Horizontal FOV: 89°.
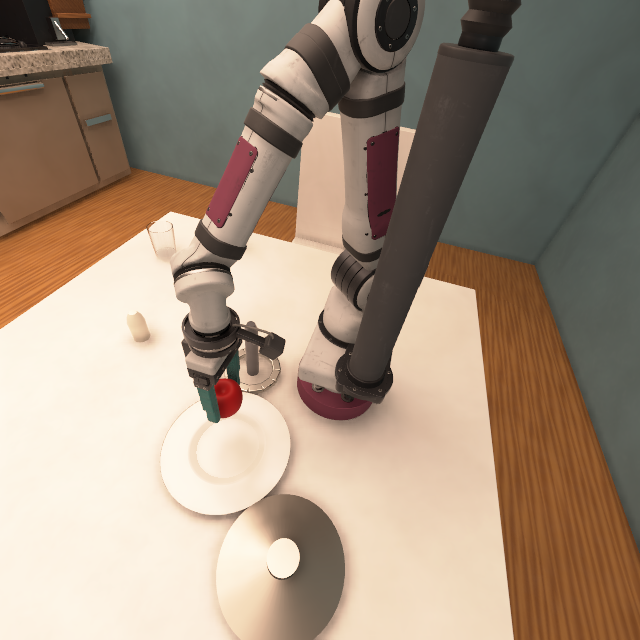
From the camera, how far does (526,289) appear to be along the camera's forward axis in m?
2.408

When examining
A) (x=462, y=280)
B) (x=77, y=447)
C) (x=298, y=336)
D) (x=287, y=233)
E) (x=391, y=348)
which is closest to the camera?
(x=391, y=348)

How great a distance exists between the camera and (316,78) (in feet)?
0.861

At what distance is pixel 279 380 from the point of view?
69.8cm

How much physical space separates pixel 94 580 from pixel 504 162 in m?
2.818

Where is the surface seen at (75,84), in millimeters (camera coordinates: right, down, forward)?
(-1698, -1636, 2270)

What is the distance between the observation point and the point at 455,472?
59.9 cm

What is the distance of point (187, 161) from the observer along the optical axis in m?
2.921

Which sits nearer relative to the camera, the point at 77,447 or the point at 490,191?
the point at 77,447

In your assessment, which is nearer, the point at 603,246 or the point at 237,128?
the point at 603,246

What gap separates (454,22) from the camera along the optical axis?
1890 millimetres

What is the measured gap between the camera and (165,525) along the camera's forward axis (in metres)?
0.490

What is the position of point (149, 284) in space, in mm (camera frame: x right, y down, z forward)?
(-452, -94, 866)

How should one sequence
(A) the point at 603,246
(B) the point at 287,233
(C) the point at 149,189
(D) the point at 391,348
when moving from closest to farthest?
(D) the point at 391,348
(A) the point at 603,246
(B) the point at 287,233
(C) the point at 149,189

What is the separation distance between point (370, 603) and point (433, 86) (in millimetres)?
605

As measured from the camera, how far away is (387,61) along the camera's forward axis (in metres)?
0.273

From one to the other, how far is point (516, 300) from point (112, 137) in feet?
11.072

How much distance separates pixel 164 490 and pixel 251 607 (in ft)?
0.703

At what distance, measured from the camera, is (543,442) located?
1.516 m

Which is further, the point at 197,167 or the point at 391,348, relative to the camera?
the point at 197,167

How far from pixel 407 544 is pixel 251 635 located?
0.813ft

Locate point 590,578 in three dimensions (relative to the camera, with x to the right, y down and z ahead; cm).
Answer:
(95.2, 91.0, 115.1)

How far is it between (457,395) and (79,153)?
304.8 centimetres
